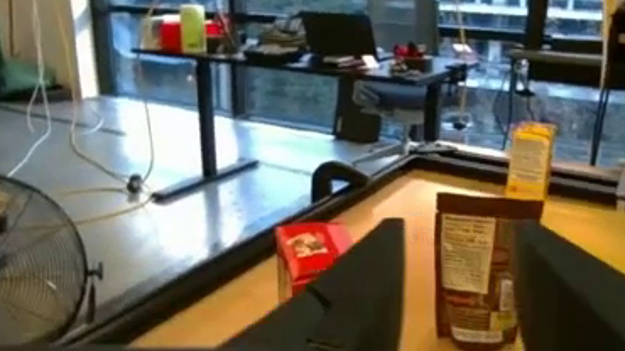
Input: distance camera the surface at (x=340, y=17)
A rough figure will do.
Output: 229 centimetres
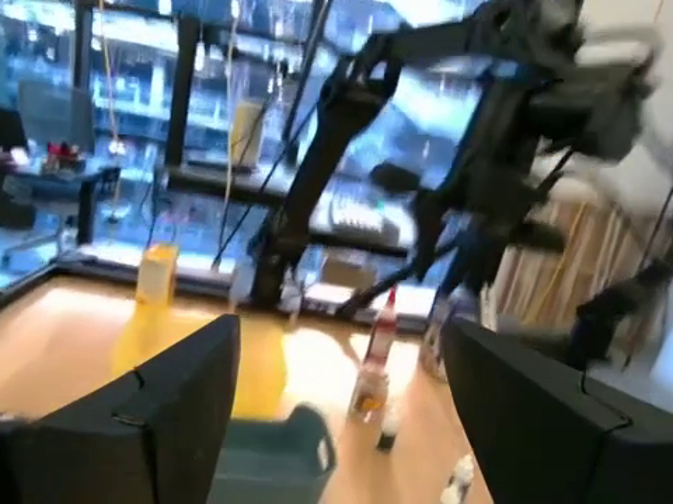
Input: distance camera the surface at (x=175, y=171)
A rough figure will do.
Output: 118 centimetres
